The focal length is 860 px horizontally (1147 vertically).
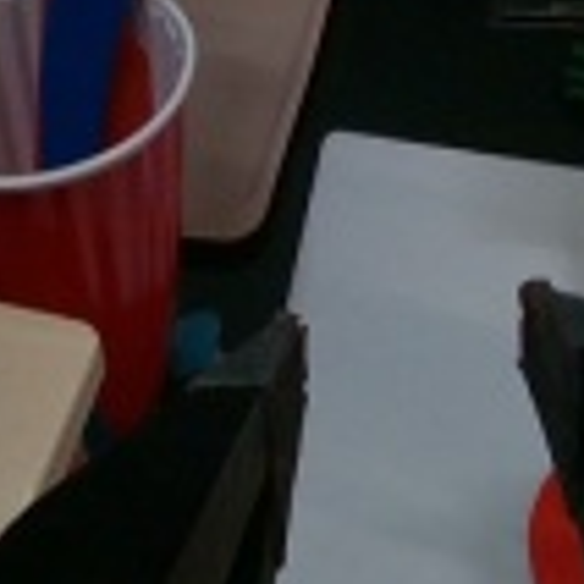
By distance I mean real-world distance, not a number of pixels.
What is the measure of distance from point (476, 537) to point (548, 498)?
1.05 inches

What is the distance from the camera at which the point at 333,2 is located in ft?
1.598

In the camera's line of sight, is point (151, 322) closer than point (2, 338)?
No

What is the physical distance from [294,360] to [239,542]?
0.125 ft

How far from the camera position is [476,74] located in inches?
17.64

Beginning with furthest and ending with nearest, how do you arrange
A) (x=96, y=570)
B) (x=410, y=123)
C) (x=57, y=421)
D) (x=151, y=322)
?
(x=410, y=123) > (x=151, y=322) > (x=57, y=421) > (x=96, y=570)

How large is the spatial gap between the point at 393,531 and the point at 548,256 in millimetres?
127

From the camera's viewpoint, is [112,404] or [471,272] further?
[471,272]

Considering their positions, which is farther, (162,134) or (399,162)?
(399,162)

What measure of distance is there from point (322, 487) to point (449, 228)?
0.117 metres

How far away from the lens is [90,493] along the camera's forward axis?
94mm

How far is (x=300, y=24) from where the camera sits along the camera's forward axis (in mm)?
469

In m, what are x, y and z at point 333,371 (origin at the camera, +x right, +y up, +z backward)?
(0.017, -0.023, -0.341)

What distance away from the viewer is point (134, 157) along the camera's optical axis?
25.5 cm

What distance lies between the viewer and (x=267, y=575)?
12.2 cm

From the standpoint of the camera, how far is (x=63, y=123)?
0.982ft

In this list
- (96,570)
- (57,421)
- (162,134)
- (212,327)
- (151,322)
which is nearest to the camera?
(96,570)

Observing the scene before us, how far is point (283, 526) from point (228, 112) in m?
0.313

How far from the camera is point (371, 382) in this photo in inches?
13.27

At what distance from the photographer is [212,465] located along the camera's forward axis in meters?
0.097

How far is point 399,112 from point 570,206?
9.4cm

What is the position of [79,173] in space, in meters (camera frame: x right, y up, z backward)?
(-0.059, 0.025, -0.249)

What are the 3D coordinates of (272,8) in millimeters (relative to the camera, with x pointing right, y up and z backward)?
(-11, 119, -480)
